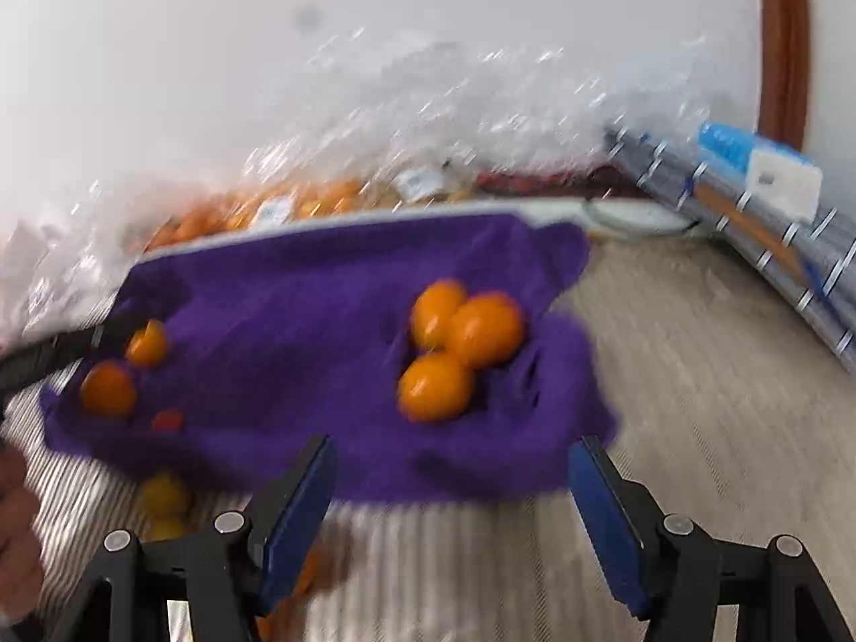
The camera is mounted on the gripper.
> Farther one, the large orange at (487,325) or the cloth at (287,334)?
the cloth
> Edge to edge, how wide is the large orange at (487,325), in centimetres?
3.5 centimetres
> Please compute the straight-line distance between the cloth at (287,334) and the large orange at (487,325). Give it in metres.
0.144 metres
